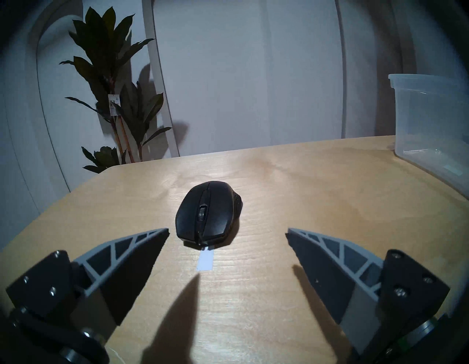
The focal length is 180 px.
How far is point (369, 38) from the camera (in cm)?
115.0
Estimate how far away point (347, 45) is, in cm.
119.3
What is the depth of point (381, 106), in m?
1.382
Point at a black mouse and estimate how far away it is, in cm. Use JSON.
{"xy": [208, 213], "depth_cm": 17.4}
